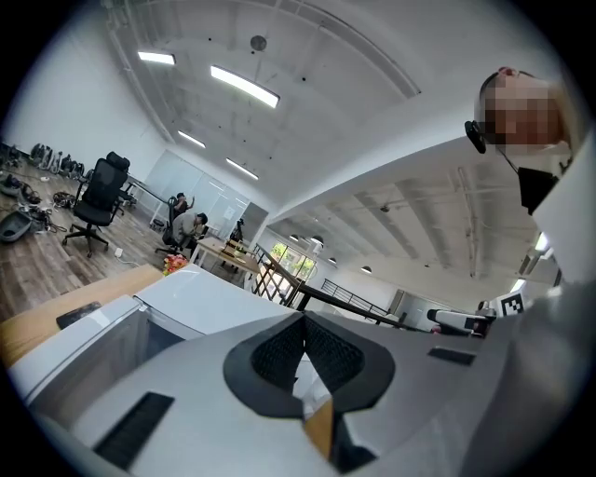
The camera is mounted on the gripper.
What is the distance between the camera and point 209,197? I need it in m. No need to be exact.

Roughly 4.4 metres

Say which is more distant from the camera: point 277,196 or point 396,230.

Point 277,196

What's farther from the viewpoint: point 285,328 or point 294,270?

Point 294,270

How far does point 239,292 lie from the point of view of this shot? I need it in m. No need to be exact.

Roughly 0.4 metres

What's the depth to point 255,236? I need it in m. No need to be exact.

Roughly 5.2 metres

